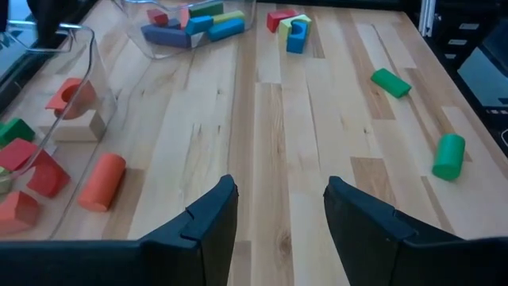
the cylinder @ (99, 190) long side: 6.5cm
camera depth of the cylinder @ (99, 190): 27.2cm
